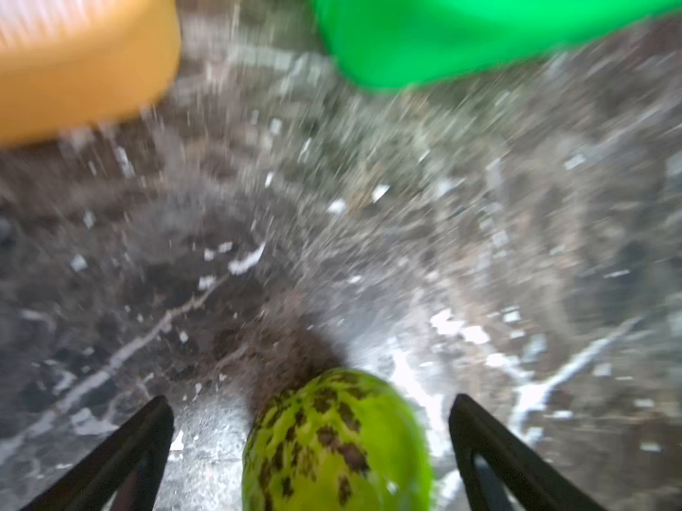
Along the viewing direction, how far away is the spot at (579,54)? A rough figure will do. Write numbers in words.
nine inches
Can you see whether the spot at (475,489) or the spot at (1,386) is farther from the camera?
the spot at (1,386)
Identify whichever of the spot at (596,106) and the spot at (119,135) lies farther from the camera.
the spot at (596,106)
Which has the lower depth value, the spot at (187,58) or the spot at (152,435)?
the spot at (152,435)
